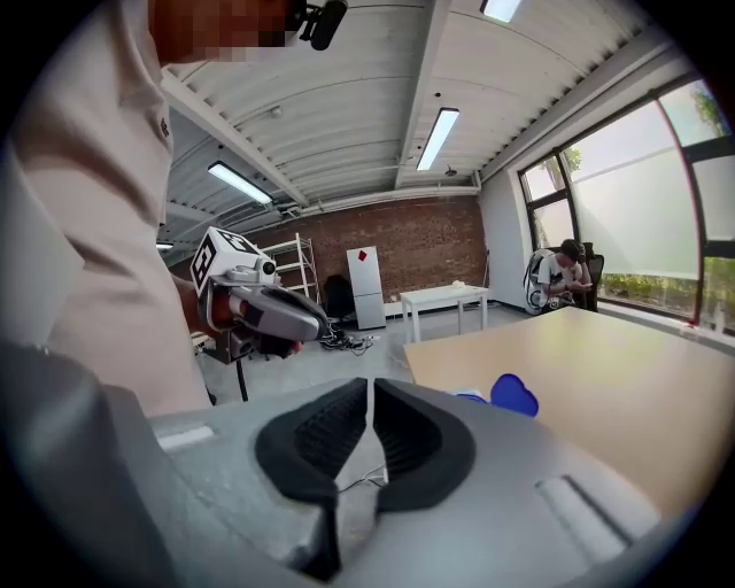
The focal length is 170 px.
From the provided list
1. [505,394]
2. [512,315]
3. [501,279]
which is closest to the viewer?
[505,394]

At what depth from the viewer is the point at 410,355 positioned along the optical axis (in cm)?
65.0

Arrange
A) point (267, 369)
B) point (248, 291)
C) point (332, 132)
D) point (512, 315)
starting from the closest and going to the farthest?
point (248, 291), point (332, 132), point (267, 369), point (512, 315)

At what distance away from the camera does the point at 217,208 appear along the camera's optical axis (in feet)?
9.134

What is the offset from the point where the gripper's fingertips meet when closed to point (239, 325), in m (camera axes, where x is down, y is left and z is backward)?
(-0.013, 0.148, -0.071)

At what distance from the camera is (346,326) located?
368.2cm

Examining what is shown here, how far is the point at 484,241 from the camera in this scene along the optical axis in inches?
145.27

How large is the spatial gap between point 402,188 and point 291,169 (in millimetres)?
2413

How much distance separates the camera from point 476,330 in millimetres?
2484

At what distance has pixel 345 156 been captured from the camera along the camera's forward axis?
7.772ft

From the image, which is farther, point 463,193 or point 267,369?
point 463,193

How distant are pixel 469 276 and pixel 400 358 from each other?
114.63 inches

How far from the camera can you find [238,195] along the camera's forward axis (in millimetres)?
2645

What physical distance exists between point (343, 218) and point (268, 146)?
2190 millimetres

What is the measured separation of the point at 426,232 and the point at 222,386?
465.7cm

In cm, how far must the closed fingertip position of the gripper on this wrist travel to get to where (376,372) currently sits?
201.6

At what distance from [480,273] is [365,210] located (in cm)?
313.7

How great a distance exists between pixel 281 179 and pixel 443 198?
3.451 metres

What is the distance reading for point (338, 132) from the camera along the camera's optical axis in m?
1.795

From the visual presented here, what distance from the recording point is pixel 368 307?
3312mm

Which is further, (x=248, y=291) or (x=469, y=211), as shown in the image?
(x=469, y=211)

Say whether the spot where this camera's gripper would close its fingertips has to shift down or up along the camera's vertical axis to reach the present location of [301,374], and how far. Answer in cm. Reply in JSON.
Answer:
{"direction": "down", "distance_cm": 101.4}

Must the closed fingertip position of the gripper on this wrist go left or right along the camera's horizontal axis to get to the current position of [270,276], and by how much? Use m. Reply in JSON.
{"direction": "left", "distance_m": 0.125}

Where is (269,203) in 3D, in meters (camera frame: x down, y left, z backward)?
(-1.831, 2.057, -3.062)

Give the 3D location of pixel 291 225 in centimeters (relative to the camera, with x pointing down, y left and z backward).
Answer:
(-160.0, 186.3, -379.5)

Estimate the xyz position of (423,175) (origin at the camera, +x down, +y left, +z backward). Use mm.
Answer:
(-2506, -1158, -3197)

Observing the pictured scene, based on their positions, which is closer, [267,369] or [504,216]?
[267,369]
